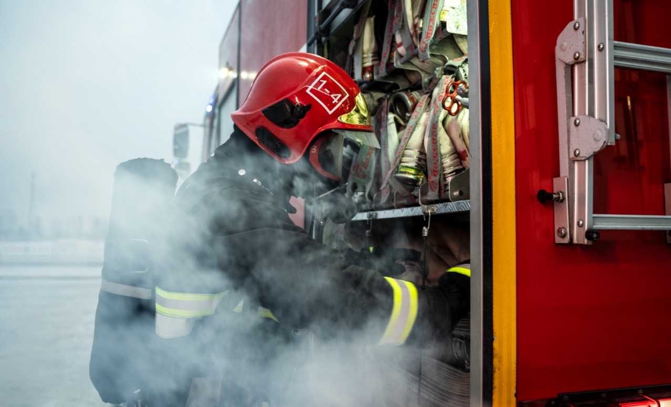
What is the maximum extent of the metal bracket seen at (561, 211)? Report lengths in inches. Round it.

It measures roughly 4 in.

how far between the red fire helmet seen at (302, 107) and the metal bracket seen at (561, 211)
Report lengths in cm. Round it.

It comes to 67 cm.

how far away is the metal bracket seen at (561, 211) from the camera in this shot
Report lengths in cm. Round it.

Approximately 79 cm.

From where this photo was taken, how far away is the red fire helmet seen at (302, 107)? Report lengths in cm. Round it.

Close to 120 cm.

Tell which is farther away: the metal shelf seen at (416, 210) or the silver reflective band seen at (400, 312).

My answer is the metal shelf.

